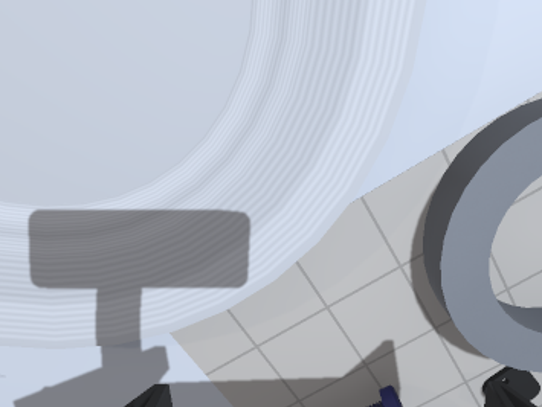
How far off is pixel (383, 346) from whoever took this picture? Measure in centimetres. ~20.6 cm
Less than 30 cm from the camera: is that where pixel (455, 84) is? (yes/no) Yes
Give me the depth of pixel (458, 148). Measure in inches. ~7.1 in
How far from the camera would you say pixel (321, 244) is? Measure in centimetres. ~19.3 cm
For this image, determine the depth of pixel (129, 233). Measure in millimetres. ~185 mm
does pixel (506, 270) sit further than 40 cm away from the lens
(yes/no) No
